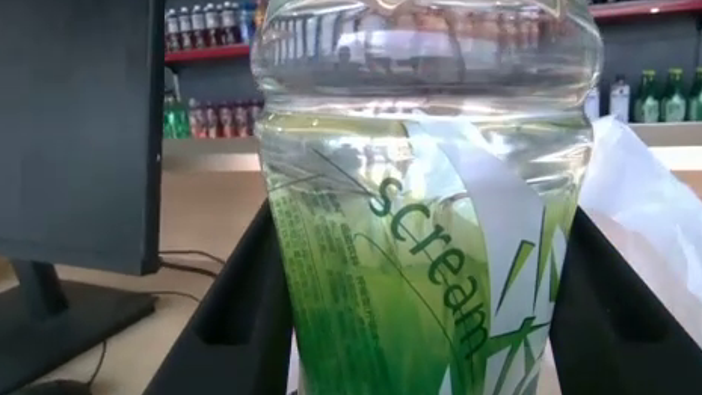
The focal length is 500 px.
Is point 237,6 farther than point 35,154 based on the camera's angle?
Yes

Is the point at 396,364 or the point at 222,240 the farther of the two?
the point at 222,240

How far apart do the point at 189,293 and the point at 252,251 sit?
0.573 meters

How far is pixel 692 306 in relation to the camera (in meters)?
0.207

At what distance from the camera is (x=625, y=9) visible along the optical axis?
63.60 inches

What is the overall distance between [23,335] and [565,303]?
63.5cm

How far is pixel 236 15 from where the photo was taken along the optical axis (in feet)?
6.876

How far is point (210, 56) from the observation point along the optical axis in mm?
2153

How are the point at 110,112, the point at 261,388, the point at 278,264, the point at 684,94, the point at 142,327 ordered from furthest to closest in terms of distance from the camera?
the point at 684,94, the point at 142,327, the point at 110,112, the point at 278,264, the point at 261,388

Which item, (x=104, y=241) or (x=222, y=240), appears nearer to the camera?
(x=104, y=241)

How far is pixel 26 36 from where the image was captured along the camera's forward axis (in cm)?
42.9

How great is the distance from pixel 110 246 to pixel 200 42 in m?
1.935

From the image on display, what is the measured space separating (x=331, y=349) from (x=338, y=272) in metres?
0.016

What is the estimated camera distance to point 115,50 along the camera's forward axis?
39.2 cm

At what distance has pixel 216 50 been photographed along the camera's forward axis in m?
2.136

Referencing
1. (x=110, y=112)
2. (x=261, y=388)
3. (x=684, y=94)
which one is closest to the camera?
(x=261, y=388)

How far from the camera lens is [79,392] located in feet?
1.408

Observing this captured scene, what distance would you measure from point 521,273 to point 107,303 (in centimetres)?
61.8

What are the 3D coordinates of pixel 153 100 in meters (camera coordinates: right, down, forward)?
(-0.149, -0.074, 0.383)

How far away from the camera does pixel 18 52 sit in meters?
0.433

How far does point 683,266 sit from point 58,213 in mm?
457

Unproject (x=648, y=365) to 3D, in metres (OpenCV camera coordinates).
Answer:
(0.045, 0.025, 0.070)

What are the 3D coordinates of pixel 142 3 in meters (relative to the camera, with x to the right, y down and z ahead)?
(-0.155, -0.146, 0.380)
